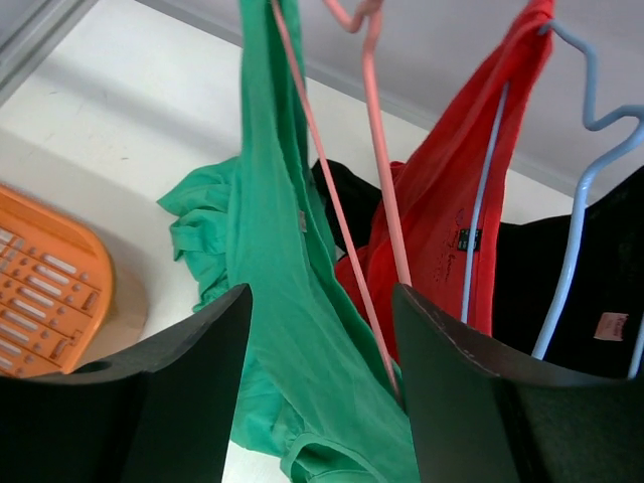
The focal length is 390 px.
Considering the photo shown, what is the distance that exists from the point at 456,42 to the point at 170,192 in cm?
42.7

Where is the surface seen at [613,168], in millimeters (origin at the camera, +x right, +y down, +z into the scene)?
(424, -114, 567)

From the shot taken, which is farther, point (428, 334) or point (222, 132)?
point (222, 132)

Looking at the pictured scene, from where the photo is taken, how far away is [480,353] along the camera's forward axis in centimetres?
8.2

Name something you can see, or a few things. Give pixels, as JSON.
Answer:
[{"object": "pink hanger", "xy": [377, 151]}]

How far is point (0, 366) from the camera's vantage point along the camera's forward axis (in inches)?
18.08

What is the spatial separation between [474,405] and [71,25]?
31.32 inches

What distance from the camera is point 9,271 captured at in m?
0.489

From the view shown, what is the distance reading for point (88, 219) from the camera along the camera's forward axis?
53.5 centimetres

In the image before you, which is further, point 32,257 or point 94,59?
point 94,59

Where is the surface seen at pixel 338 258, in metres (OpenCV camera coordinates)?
(0.021, 0.015, 0.531)

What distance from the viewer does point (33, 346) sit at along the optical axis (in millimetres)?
467

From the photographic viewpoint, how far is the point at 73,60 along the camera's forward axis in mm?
606

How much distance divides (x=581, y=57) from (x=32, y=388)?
0.574 m

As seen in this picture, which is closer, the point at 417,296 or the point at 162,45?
the point at 417,296

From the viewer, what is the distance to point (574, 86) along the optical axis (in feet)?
1.583

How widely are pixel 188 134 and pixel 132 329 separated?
0.297 m

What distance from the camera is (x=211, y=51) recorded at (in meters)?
0.633
